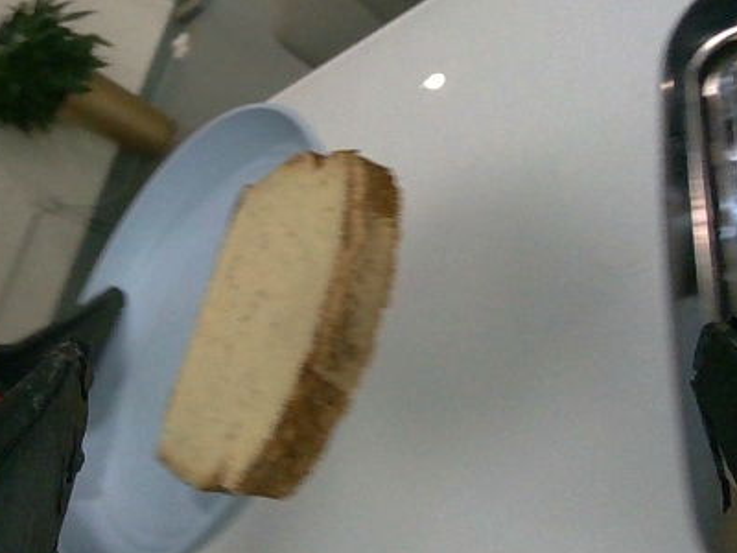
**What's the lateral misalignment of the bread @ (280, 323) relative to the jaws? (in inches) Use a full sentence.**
The lateral offset of the bread @ (280, 323) from the gripper fingertips is 0.5 in left.

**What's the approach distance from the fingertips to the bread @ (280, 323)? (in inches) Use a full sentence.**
Looking down the gripper's axis, the fingertips are behind the bread @ (280, 323) by 2.8 in.

